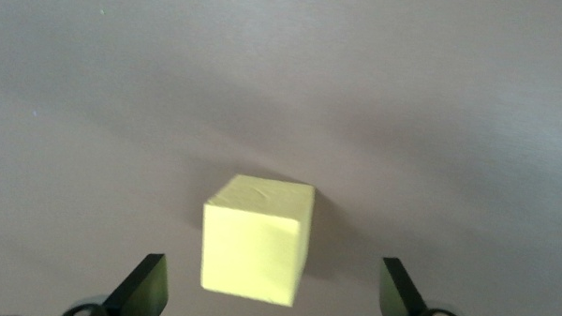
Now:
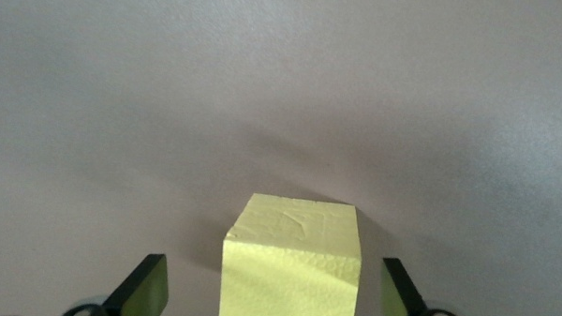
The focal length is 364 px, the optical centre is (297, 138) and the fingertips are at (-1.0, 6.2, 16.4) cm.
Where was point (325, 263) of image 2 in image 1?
[276, 223]
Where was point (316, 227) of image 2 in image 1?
[275, 199]
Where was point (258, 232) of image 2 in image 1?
[231, 200]
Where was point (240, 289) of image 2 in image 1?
[216, 240]
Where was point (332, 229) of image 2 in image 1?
[288, 201]
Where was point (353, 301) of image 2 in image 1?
[297, 252]
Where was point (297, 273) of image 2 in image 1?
[256, 230]
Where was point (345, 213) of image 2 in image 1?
[303, 191]
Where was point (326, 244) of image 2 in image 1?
[279, 210]
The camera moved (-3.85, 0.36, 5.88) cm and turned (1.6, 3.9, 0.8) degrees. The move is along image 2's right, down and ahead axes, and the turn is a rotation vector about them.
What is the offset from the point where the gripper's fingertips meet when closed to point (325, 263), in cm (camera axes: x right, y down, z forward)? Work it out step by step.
Same point in image 1: (276, 223)
Lens distortion: small
Corrected for the turn = (276, 223) rotated by (-1.6, -3.9, -0.8) degrees = (252, 235)
Parallax in x = 252 - 325 = -73 px
Pixels from centre = 252 - 297 = -45 px
Depth = (focal length * move right - pixels from centre * move ahead) / parallax = (364 * (-3.85) - (-45) * 5.88) / (-73) = (-1401.4 - (-264.6)) / (-73) = -1136.8 / (-73) = 15.6 cm
Right of the camera = (x - centre x) * depth / focal length = (325 - 297) * 15.6 / 364 = 1.2 cm
Down from the camera = (y - centre y) * depth / focal length = (263 - 138) * 15.6 / 364 = 5.4 cm
From the fingertips = (right, down, depth) - fingertips = (1.2, 5.4, 15.6) - (-1.0, 6.2, 16.4) = (2.2, -0.8, -0.8) cm
Is that point where the fingertips would close? maybe
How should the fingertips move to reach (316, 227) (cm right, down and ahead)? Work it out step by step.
Same point in image 1: (275, 199)
Lens distortion: small
Corrected for the turn = (275, 199) rotated by (-1.6, -3.9, -0.8) degrees = (251, 210)
Parallax in x = 251 - 316 = -65 px
Pixels from centre = 251 - 297 = -46 px
Depth = (focal length * move right - pixels from centre * move ahead) / parallax = (364 * (-3.85) - (-46) * 5.88) / (-65) = (-1401.4 - (-270.48)) / (-65) = -1130.92 / (-65) = 17.4 cm
Right of the camera = (x - centre x) * depth / focal length = (316 - 297) * 17.4 / 364 = 0.9 cm
Down from the camera = (y - centre y) * depth / focal length = (227 - 138) * 17.4 / 364 = 4.3 cm
From the fingertips = (right, down, depth) - fingertips = (0.9, 4.3, 17.4) - (-1.0, 6.2, 16.4) = (1.9, -1.9, 1.0) cm
Is that point where the fingertips would close? no
